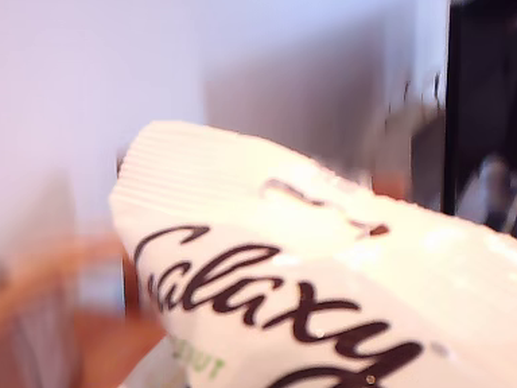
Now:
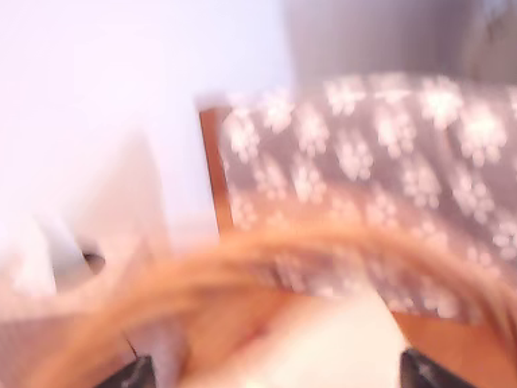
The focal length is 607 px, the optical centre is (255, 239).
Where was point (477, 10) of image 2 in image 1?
[377, 106]
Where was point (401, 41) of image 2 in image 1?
[308, 124]
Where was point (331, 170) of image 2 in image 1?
hidden
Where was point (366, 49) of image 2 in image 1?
[275, 127]
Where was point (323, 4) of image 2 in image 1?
[240, 86]
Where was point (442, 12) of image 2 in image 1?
[345, 105]
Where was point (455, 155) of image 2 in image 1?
hidden
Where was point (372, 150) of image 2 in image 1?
hidden
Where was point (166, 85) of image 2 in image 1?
[91, 137]
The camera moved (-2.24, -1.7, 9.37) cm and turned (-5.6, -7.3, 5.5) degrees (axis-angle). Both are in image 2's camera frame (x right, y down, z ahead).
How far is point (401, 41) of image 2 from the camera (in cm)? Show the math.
In image 1: (308, 124)
Lens distortion: small
Without the rotation = (308, 124) rotated by (5.6, 7.3, -5.5) degrees = (375, 50)
Parallax in x = 375 − 401 = -26 px
Pixels from centre = 375 − 255 = 120 px
Depth = (focal length × move right − pixels from centre × move ahead) ÷ parallax = (607 × (-2.24) − 120 × 9.37) ÷ (-26) = (-1359.68 − 1124.4) ÷ (-26) = -2484.08 ÷ (-26) = 95.5 cm
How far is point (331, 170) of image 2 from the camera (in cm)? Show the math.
In image 1: hidden, so can't triangulate
Depth by eye ≈ 49.0 cm
